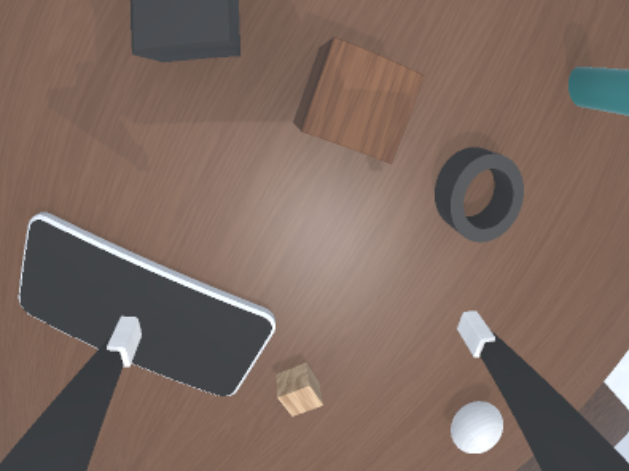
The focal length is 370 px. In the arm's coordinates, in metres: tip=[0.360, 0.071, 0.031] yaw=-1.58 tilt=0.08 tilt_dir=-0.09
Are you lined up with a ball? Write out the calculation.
Ball: at (476, 427)
Spot straight below the gripper: (288, 230)
Gap right in the picture ≈ 0.141 m
Gap up in the picture ≈ -0.143 m
Picture right, in the arm's axes = (cos(yaw), sin(yaw)) = (cos(-1.58), sin(-1.58)) = (-0.009, -1.000)
Picture up, in the arm's axes = (-sin(yaw), cos(yaw)) = (1.000, -0.009)
Move = gap right × picture right + gap up × picture up = 0.141 × (-0.009, -1.000) + (-0.143) × (1.000, -0.009) = (-0.144, -0.140) m
Target = tip + move = (0.360, 0.071) + (-0.144, -0.140) = (0.216, -0.069) m
Distance to move = √((-0.144)² + (-0.140)²) = 0.201 m
Lined up (within 0.02 m)? 0.201 ≥ 0.02, so no
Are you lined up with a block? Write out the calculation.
Block: at (357, 99)
Spot straight below the gripper: (288, 230)
Gap right in the picture ≈ 0.021 m
Gap up in the picture ≈ 0.067 m
Picture right, in the arm's axes = (cos(yaw), sin(yaw)) = (cos(-1.58), sin(-1.58)) = (-0.009, -1.000)
Picture up, in the arm's axes = (-sin(yaw), cos(yaw)) = (1.000, -0.009)
Move = gap right × picture right + gap up × picture up = 0.021 × (-0.009, -1.000) + 0.067 × (1.000, -0.009) = (0.067, -0.022) m
Target = tip + move = (0.360, 0.071) + (0.067, -0.022) = (0.427, 0.049) m
Distance to move = √(0.067² + (-0.022)²) = 0.071 m
Lined up (within 0.02 m)? 0.071 ≥ 0.02, so no
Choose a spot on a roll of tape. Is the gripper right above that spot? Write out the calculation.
Roll of tape: at (499, 202)
Spot straight below the gripper: (288, 230)
Gap right in the picture ≈ 0.116 m
Gap up in the picture ≈ 0.019 m
Picture right, in the arm's axes = (cos(yaw), sin(yaw)) = (cos(-1.58), sin(-1.58)) = (-0.009, -1.000)
Picture up, in the arm's axes = (-sin(yaw), cos(yaw)) = (1.000, -0.009)
Move = gap right × picture right + gap up × picture up = 0.116 × (-0.009, -1.000) + 0.019 × (1.000, -0.009) = (0.018, -0.116) m
Target = tip + move = (0.360, 0.071) + (0.018, -0.116) = (0.378, -0.045) m
Distance to move = √(0.018² + (-0.116)²) = 0.117 m
Lined up (within 0.02 m)? 0.117 ≥ 0.02, so no
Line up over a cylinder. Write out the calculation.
Cylinder: at (617, 91)
Spot straight below the gripper: (288, 230)
Gap right in the picture ≈ 0.168 m
Gap up in the picture ≈ 0.092 m
Picture right, in the arm's axes = (cos(yaw), sin(yaw)) = (cos(-1.58), sin(-1.58)) = (-0.009, -1.000)
Picture up, in the arm's axes = (-sin(yaw), cos(yaw)) = (1.000, -0.009)
Move = gap right × picture right + gap up × picture up = 0.168 × (-0.009, -1.000) + 0.092 × (1.000, -0.009) = (0.090, -0.169) m
Target = tip + move = (0.360, 0.071) + (0.090, -0.169) = (0.450, -0.098) m
Distance to move = √(0.090² + (-0.169)²) = 0.191 m
Lined up before the move (within 0.02 m)? 0.191 ≥ 0.02, so no
